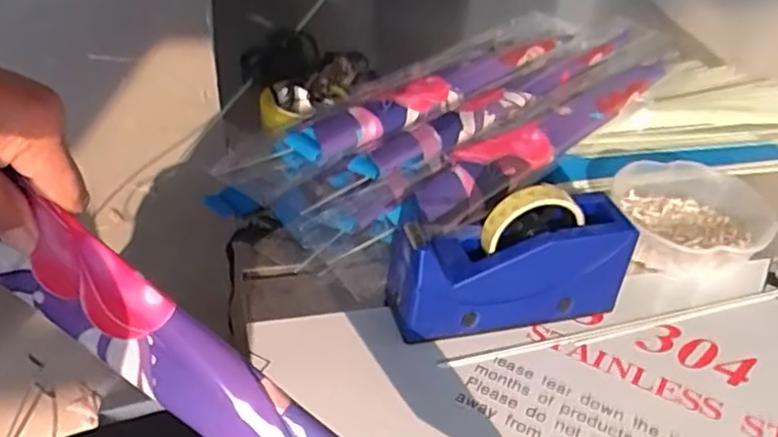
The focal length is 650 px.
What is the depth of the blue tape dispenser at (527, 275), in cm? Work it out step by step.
Edge pixels: (385, 288), (636, 246)
Actual span ≈ 22.0 cm
Span in the image = √((636 - 385)² + (288 - 246)²) = 254 px
Distance from the camera = focal length · actual span / span in the image = 650 · 22.0 / 254 = 56.3 cm
